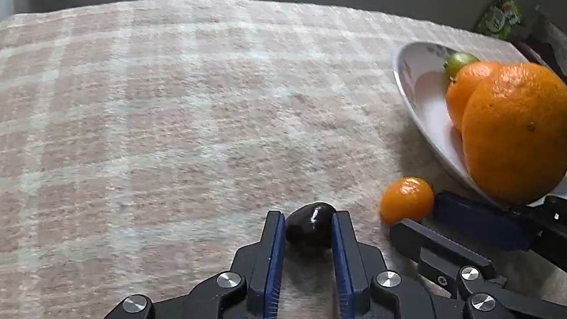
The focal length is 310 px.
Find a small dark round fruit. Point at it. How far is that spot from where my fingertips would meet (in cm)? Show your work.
Where the fingertips would meet: pixel (308, 222), depth ≈ 13.1 cm
Small dark round fruit: pixel (307, 225), depth ≈ 12.1 cm
Ahead = object depth - fingertip depth = 12.1 - 13.1 = -1.0 cm
Right of the fingertips ≈ 0.0 cm
Down from the fingertips ≈ -0.1 cm
Total distance = √(ahead² + right² + down²) = √((-1.0)² + 0.0² + (-0.1)²) = 1.0 cm
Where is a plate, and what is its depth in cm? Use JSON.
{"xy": [422, 81], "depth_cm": 22.7}
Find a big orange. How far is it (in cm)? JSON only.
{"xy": [520, 122], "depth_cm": 11.3}
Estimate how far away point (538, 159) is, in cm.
11.1
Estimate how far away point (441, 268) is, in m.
0.111
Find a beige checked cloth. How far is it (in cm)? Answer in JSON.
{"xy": [105, 152], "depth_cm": 12.7}
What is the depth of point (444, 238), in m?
0.121
